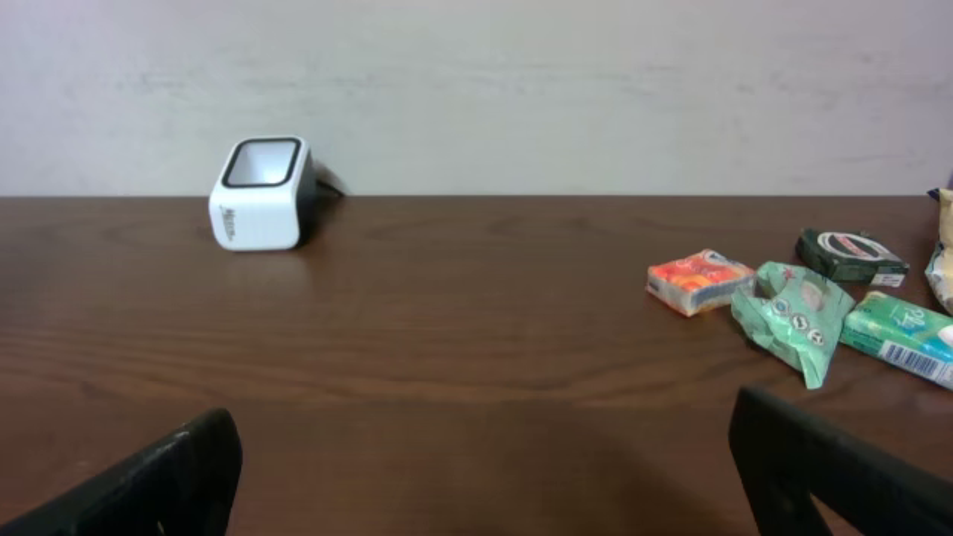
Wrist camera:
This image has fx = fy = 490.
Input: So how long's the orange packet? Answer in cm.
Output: 7.9 cm
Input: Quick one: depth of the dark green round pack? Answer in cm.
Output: 43.2 cm
